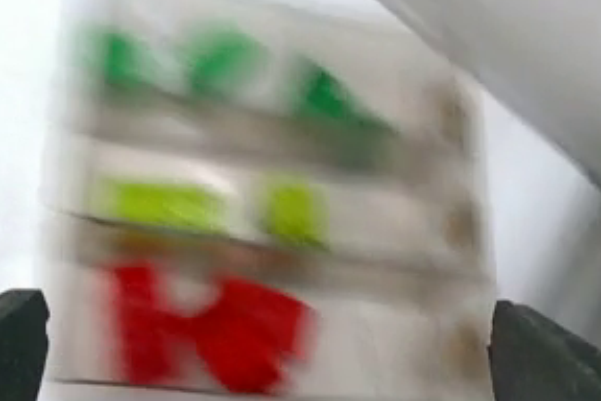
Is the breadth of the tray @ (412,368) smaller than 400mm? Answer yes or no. Yes.
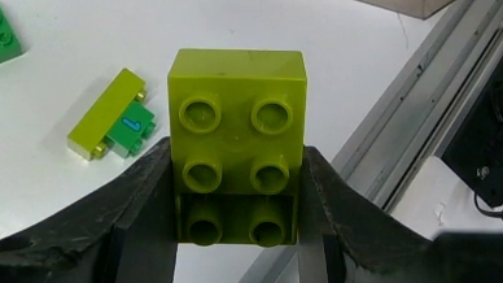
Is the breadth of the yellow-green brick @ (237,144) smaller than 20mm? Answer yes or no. No.
